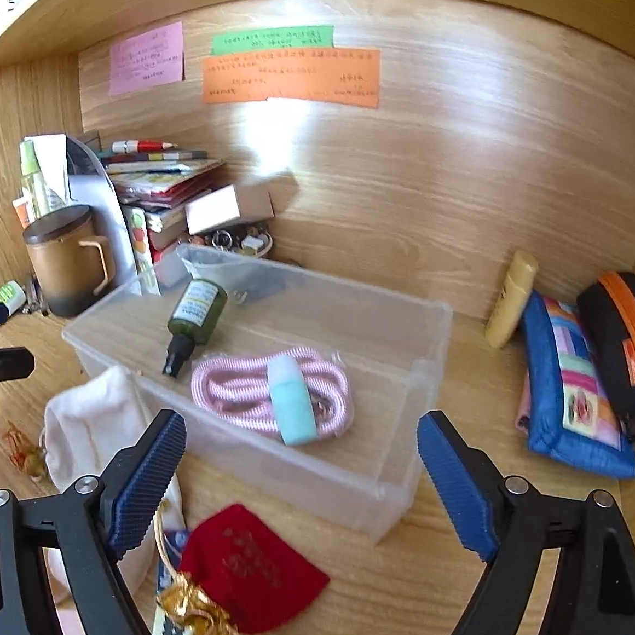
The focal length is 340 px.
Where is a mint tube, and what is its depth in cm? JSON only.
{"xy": [294, 402], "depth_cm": 21.2}
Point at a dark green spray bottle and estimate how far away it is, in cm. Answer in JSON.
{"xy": [196, 320], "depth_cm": 28.1}
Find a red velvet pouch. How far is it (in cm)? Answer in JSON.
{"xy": [250, 572], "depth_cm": 14.5}
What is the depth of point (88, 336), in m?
0.24
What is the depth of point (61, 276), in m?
0.31
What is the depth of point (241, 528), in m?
0.17
